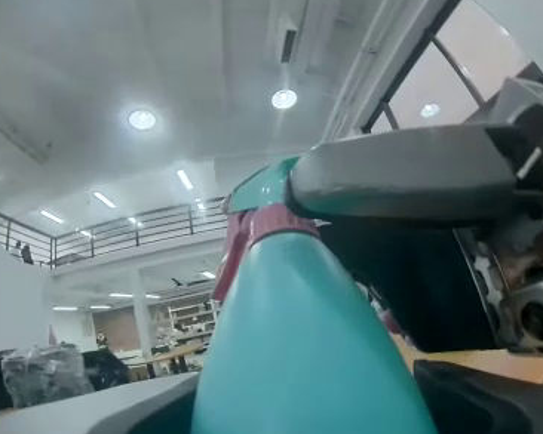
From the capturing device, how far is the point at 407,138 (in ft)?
0.19

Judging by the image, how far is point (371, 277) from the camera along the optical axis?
10.5 centimetres

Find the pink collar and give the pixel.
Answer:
[267, 222]

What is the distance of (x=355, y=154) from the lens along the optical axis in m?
0.06

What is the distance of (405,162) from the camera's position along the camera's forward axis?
0.06 m

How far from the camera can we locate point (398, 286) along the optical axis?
4.00 inches

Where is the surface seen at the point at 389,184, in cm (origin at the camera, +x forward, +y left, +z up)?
(5.6, -3.2, 1.0)

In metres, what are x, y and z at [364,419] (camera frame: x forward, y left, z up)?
(0.031, -0.017, -0.040)

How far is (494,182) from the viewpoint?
0.04 m

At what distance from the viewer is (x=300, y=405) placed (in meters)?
0.04

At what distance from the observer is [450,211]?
4.9cm
